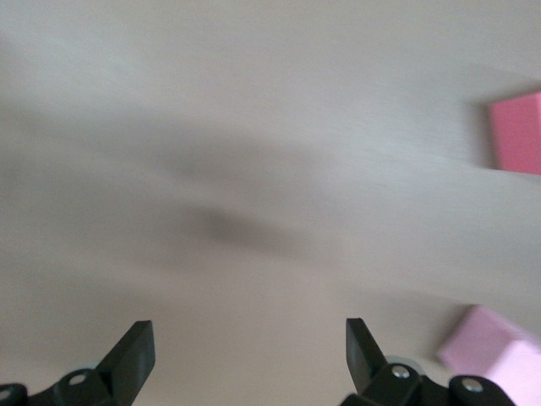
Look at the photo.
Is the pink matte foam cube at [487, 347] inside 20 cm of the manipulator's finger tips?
no

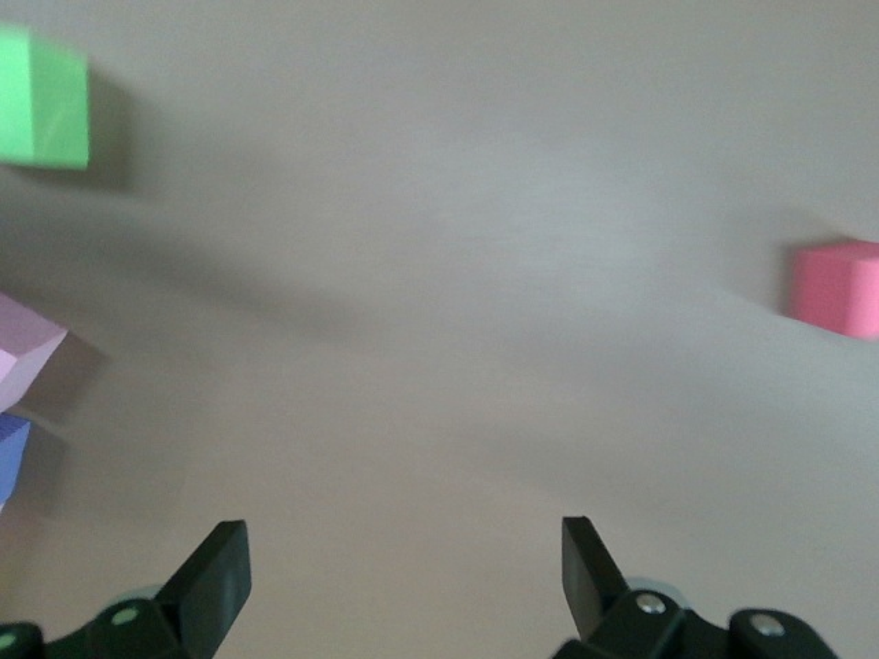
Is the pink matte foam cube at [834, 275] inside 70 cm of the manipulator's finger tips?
yes

